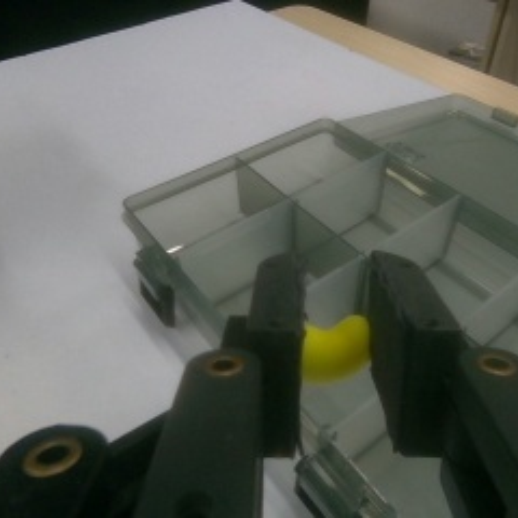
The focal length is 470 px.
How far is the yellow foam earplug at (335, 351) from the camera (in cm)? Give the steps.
Real size ≈ 1.0 cm
Endpoints: (335, 326), (335, 378)
Size in the image = 378 - 326 = 52 px
Distance = focal length · real size / size in the image = 470 · 1.0 / 52 = 9.0 cm
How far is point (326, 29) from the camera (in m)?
0.547
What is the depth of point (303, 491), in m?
0.152
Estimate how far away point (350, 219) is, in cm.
26.3
